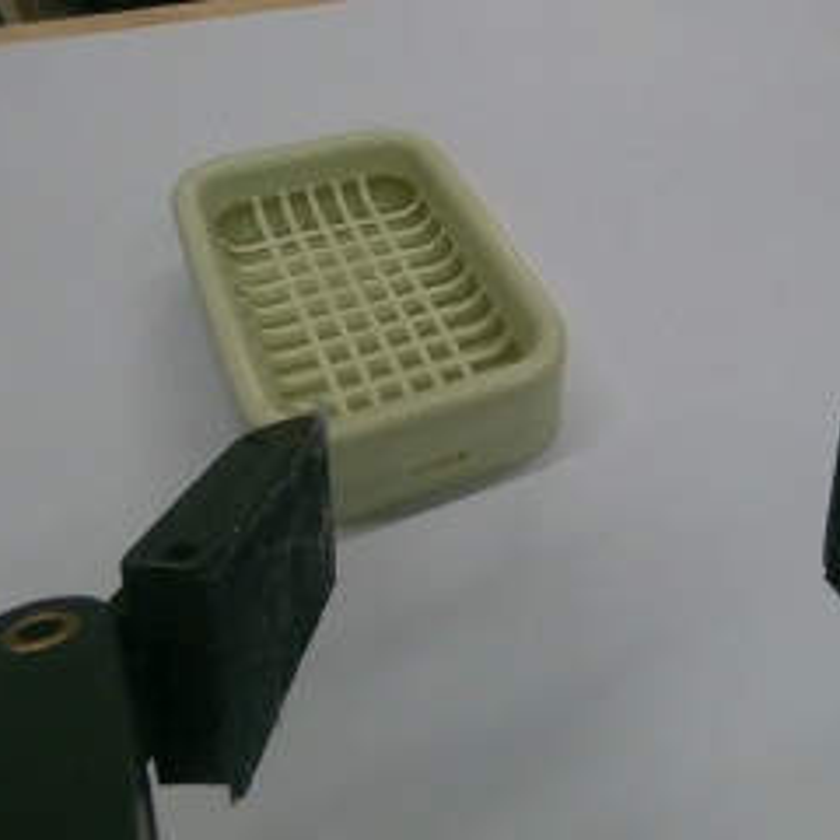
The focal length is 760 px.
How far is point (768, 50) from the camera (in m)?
0.379
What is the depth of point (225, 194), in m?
0.235
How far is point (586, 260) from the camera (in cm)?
26.4
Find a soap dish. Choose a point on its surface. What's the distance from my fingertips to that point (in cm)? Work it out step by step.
Where the fingertips would meet: pixel (569, 463), depth ≈ 11.2 cm
Soap dish: pixel (372, 316), depth ≈ 21.7 cm
Ahead = object depth - fingertip depth = 21.7 - 11.2 = 10.5 cm
Right of the fingertips ≈ -4.6 cm
Down from the fingertips ≈ -3.6 cm
Straight-line distance = √(ahead² + right² + down²) = √(10.5² + (-4.6)² + (-3.6)²) = 12.0 cm
